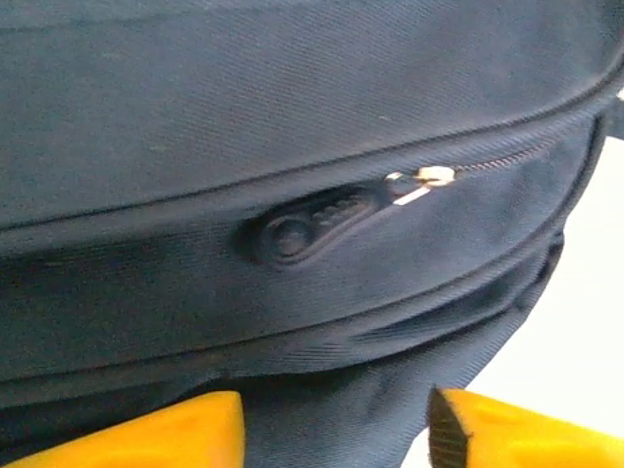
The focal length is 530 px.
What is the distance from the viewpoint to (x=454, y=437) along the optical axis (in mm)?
77

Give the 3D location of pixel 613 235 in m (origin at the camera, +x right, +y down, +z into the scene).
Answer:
(0.163, 0.001, 0.277)

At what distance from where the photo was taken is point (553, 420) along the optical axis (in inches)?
3.02

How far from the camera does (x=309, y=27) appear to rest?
9.1 centimetres

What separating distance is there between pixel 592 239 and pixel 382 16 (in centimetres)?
22.2

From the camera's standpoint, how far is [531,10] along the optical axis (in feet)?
0.371

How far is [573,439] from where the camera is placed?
7.0 centimetres

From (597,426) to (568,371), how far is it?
0.111 ft

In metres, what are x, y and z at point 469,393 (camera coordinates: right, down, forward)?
(0.026, 0.026, 0.087)

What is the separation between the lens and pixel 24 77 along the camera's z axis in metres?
0.076

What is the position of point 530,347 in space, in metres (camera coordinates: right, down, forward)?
(0.101, 0.052, 0.239)

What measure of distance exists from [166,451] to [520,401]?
0.663 ft

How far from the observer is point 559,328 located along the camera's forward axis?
0.249 m

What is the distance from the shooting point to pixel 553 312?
24.8 centimetres

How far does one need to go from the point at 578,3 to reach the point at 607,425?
218mm

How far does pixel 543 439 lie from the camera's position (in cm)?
7.0
